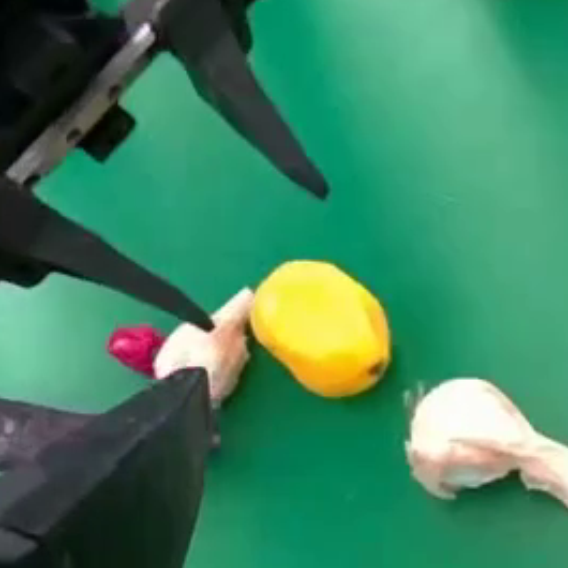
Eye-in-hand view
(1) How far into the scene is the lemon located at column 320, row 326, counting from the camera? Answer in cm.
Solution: 28.4
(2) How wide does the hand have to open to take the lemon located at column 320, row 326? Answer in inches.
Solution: 1.8
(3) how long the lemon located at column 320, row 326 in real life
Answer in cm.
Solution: 6.5
